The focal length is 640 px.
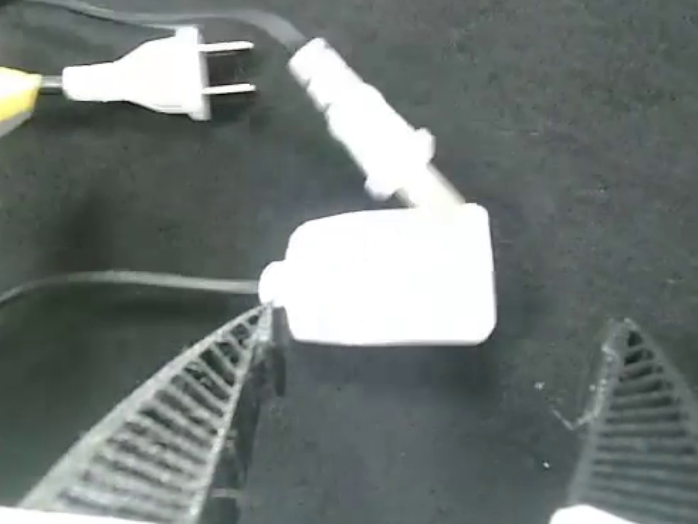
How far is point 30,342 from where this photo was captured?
183mm

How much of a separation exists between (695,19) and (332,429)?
14.5 cm

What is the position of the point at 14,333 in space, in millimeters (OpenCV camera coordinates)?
(-96, 20, 184)

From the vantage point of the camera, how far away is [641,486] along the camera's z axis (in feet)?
0.293

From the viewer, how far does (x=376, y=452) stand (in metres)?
0.168

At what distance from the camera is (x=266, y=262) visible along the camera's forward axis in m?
0.178

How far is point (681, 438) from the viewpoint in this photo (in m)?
0.098

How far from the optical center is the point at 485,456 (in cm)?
16.4

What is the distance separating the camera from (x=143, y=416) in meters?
0.095

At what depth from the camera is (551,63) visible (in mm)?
175

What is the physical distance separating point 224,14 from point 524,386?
0.442 ft

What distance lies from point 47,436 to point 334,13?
0.473 ft

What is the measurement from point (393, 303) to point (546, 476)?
6.0cm

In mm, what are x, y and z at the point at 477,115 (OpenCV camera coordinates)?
(35, -40, 176)

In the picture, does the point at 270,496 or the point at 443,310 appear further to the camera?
the point at 270,496

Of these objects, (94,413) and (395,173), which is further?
(94,413)

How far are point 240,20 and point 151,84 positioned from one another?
3.4 cm

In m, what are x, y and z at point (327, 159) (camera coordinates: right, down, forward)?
(-0.006, -0.029, 0.179)

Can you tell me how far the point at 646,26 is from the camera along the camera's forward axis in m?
0.173

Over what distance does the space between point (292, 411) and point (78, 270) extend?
74 millimetres

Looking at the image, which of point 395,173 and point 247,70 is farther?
point 247,70
